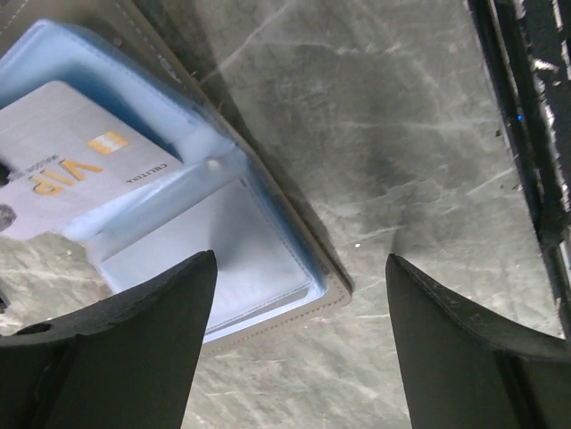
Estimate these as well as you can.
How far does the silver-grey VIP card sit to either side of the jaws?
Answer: Left 7.3 centimeters.
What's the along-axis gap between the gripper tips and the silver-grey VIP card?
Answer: Around 1.5 centimeters.
